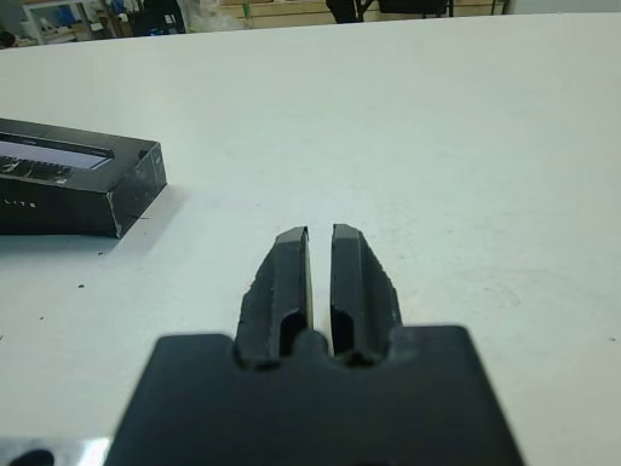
Query: Which sits closer to the camera, the spot at pixel [570, 426] or the box at [36, 188], in this frame?
Result: spot at pixel [570, 426]
Query: What's the spatial distance between the box at [36, 188] and the spot at pixel [361, 69], in centimeters? Roughly is fine. Digits only.
Result: 32
Query: Is it the case that the spot at pixel [189, 0] lies farther from the camera than the spot at pixel [545, 159]? Reply YES or NO.
Result: YES
Query: What depth does the camera see the spot at pixel [160, 4] at, in centimeters? Roughly is fine. Digits only.
Result: 353
